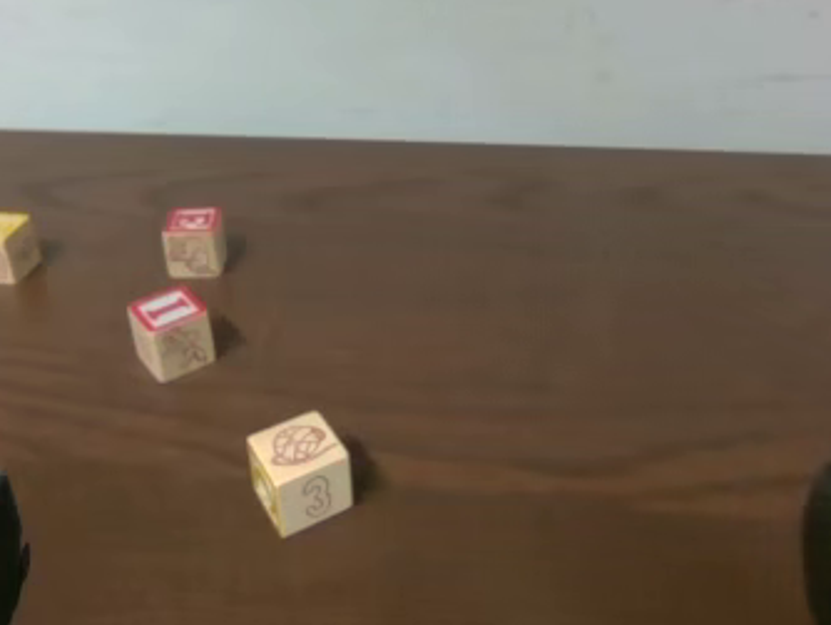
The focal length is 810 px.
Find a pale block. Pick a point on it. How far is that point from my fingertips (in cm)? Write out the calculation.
Where the fingertips would meet: at (396, 530), depth ≈ 9.5 cm
Pale block: at (297, 449), depth ≈ 30.4 cm
Forward = object depth - fingertip depth = 30.4 - 9.5 = 20.9 cm
Right of the fingertips ≈ -3.8 cm
Down from the fingertips ≈ 4.7 cm
Total distance = √(forward² + right² + down²) = √(20.9² + (-3.8)² + 4.7²) = 21.8 cm
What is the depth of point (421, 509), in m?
0.32
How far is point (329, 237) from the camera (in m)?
0.50
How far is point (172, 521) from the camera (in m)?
0.31
